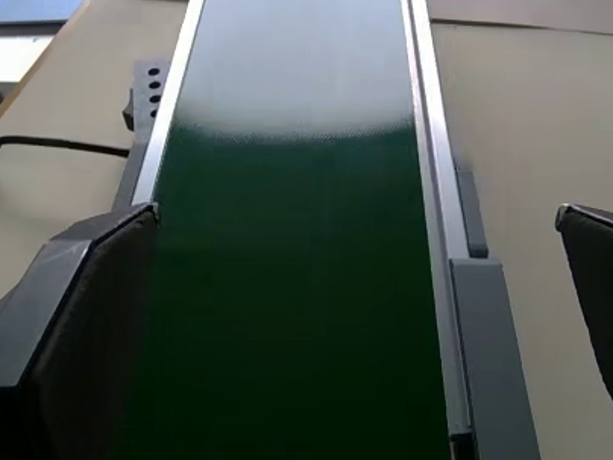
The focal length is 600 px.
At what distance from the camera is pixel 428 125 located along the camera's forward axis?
18.1cm

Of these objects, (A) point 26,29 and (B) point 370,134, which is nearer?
(B) point 370,134

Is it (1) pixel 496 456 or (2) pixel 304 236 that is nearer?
(1) pixel 496 456

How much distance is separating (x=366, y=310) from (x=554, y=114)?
192 mm

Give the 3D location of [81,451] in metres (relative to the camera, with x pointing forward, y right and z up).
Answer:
(0.069, -0.026, -0.025)

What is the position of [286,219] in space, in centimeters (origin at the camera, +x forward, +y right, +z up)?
(16.2, -0.6, 0.3)

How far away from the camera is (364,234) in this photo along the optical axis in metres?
0.154

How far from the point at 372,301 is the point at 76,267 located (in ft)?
0.277

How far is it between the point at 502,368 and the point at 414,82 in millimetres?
94

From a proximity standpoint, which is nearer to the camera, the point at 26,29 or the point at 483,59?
the point at 483,59

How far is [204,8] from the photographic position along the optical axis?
241 mm

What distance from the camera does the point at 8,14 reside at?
1.571 feet

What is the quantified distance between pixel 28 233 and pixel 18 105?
9.2 cm

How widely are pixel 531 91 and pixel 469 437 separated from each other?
0.720 ft

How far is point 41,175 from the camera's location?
28.0 centimetres

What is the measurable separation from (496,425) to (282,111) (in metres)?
0.112

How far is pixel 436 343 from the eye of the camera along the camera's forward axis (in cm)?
13.7

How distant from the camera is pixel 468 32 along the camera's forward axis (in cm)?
32.5

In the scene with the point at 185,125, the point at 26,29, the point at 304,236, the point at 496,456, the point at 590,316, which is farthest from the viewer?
the point at 26,29

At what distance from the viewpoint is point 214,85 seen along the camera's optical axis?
0.681 ft

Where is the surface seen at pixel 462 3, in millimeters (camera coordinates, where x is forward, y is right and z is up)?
(342, 91, 133)

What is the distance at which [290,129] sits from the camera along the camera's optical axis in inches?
7.36

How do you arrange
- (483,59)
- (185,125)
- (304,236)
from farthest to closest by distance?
(483,59) → (185,125) → (304,236)
